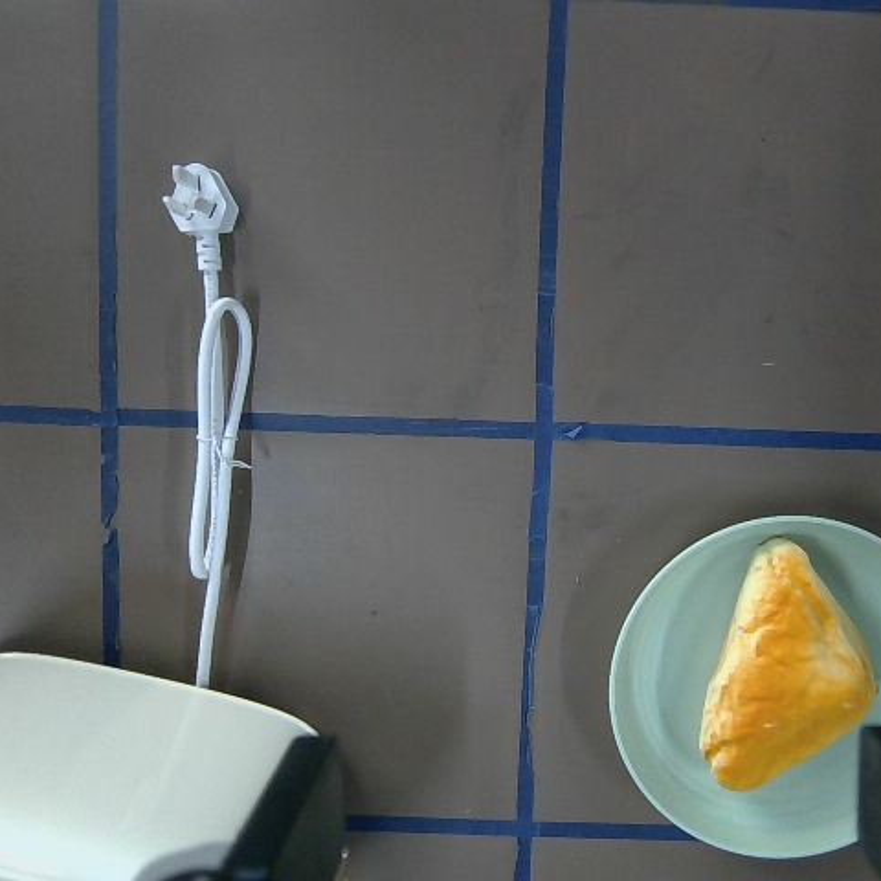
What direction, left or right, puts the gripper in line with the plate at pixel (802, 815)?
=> right
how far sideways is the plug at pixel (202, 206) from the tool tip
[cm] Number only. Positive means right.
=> -18.9
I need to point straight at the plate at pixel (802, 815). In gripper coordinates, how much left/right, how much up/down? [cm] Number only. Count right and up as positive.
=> 14.6, -19.2
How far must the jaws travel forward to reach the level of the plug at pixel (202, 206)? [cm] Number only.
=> 31.0
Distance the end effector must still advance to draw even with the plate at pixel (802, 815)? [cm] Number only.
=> 32.0
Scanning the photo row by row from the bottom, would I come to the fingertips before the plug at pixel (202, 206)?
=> yes
